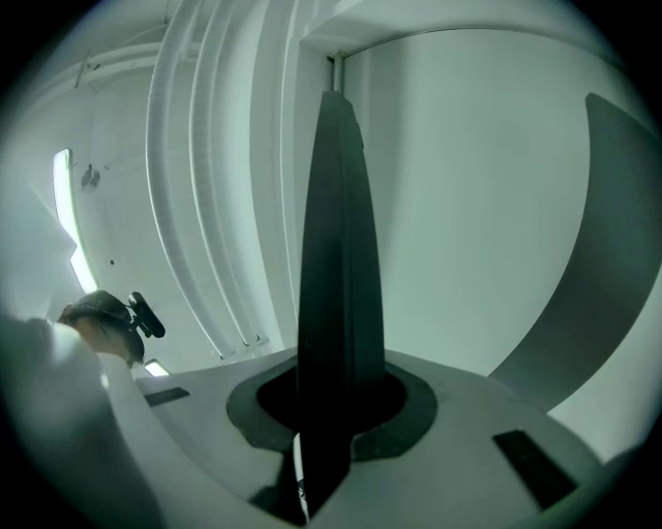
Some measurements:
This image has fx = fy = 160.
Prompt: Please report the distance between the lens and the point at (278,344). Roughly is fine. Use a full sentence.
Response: The camera is separated from the point at (278,344) by 1.05 metres.

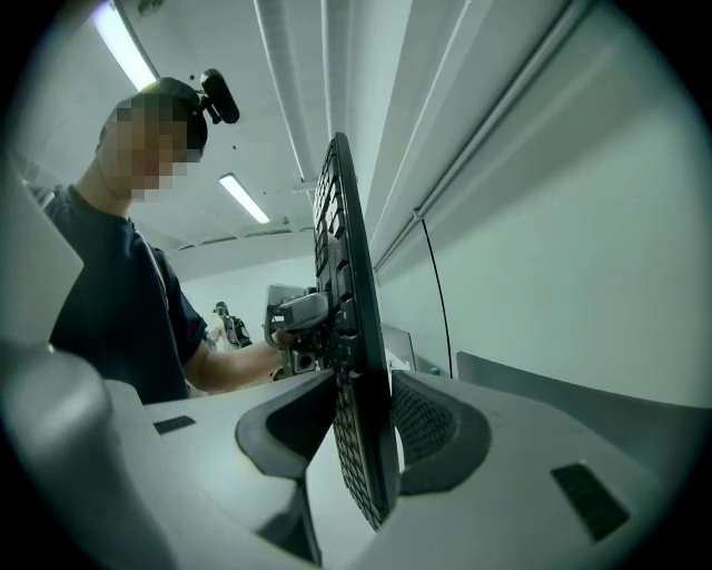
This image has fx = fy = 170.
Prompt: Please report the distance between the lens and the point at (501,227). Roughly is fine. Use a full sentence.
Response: The camera is separated from the point at (501,227) by 0.49 metres.

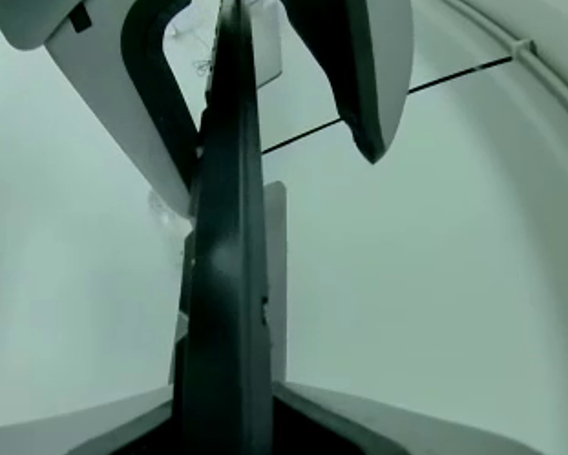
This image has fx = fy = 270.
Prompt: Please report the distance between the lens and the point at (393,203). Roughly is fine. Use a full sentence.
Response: The camera is separated from the point at (393,203) by 0.68 metres.

